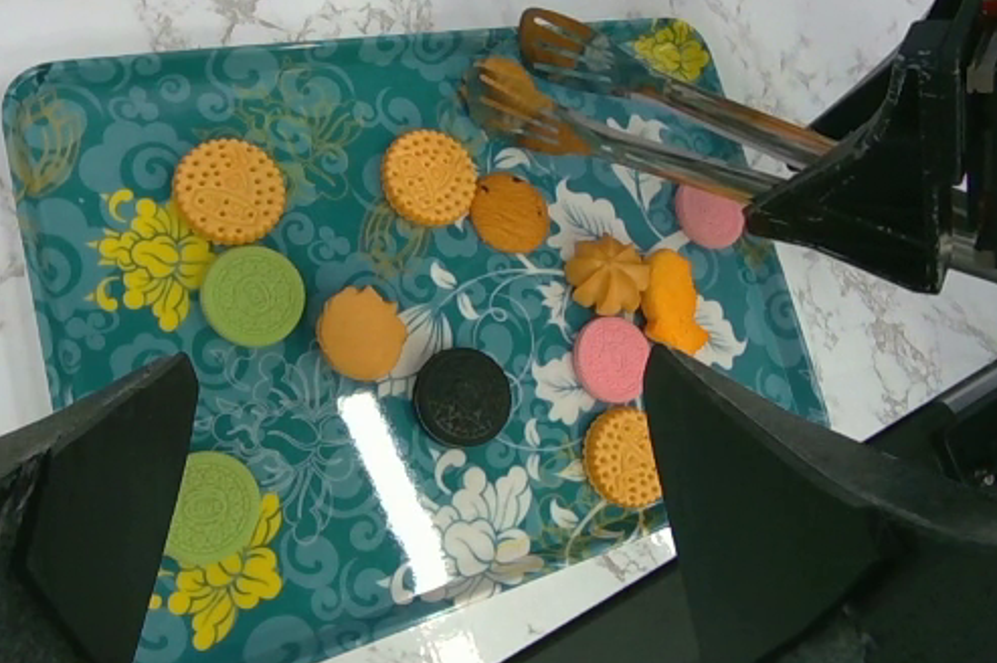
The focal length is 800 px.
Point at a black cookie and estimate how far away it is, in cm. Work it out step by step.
Position in the image: (460, 391)
Opposite edges: (413, 397), (510, 397)
Apparent size = 510 − 413 = 97 px
Actual size ≈ 4.6 cm
Depth = focal length × actual size / apparent size = 800 × 4.6 / 97 = 37.9 cm
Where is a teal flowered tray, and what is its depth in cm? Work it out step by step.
Position in the image: (387, 530)
Opposite edges: (349, 42), (485, 597)
Apparent size = √((485 − 349)² + (597 − 42)²) = 571 px
Actual size ≈ 26.7 cm
Depth = focal length × actual size / apparent size = 800 × 26.7 / 571 = 37.4 cm
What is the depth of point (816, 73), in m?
0.52
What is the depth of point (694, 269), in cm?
43.8
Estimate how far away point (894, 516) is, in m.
0.07
